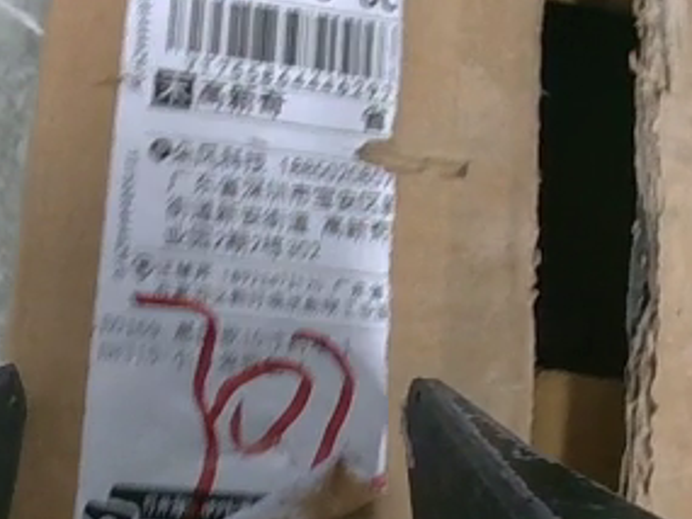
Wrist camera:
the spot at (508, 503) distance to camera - 9 cm
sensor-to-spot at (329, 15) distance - 18 cm
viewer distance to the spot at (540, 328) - 18 cm
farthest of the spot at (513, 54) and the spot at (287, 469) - the spot at (513, 54)
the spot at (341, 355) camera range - 16 cm
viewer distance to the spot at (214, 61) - 17 cm
